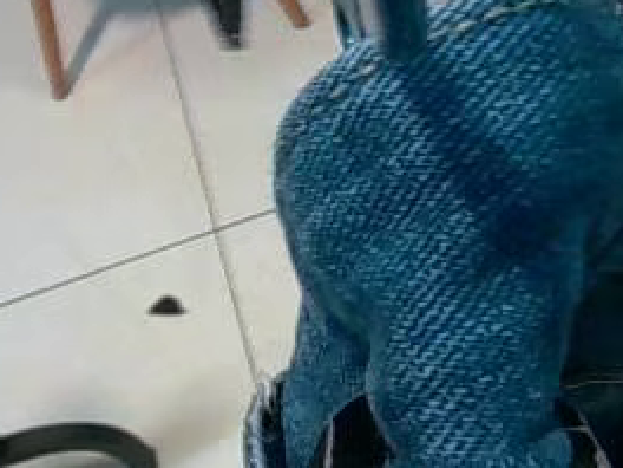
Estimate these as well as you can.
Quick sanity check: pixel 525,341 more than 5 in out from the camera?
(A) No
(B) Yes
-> (A)
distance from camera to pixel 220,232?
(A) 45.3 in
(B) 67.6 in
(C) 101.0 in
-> (A)
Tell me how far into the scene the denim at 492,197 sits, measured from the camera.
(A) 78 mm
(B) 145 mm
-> (A)
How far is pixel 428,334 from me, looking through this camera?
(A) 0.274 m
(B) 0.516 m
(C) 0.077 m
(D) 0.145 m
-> (C)
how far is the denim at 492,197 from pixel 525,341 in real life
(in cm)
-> 1.2 cm
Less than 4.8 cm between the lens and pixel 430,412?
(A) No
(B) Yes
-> (A)
